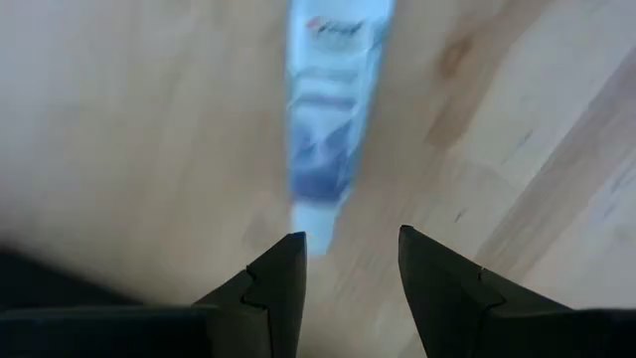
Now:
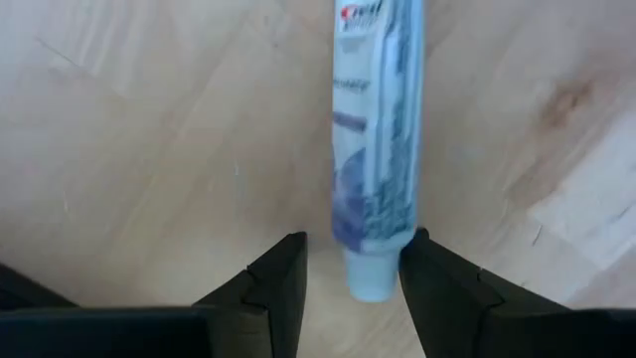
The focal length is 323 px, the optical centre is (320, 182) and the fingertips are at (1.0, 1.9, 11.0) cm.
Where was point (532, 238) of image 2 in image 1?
[456, 172]
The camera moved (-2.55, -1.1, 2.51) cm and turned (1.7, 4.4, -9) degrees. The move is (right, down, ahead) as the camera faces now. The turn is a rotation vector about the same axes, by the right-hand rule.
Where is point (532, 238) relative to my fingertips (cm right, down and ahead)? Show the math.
Same point in image 1: (456, 172)
Lens distortion: small
Without the rotation = (456, 172) rotated by (-1.7, -4.4, 9) degrees = (427, 201)
Parallax in x = 427 − 532 = -105 px
Pixels from centre = 427 − 320 = 107 px
Depth = (focal length × move right − pixels from centre × move ahead) / parallax = (323 × (-2.55) − 107 × 2.51) / (-105) = (-823.65 − 268.57) / (-105) = -1092.22 / (-105) = 10.4 cm
Right of the camera = (x − centre x) × depth / focal length = (532 − 320) × 10.4 / 323 = 6.8 cm
Down from the camera = (y − centre y) × depth / focal length = (238 − 182) × 10.4 / 323 = 1.8 cm
Offset = (right, down, depth) − fingertips = (6.8, 1.8, 10.4) − (1.0, 1.9, 11.0) = (5.8, -0.1, -0.6) cm
If I closed now, would that point be between the fingertips? no
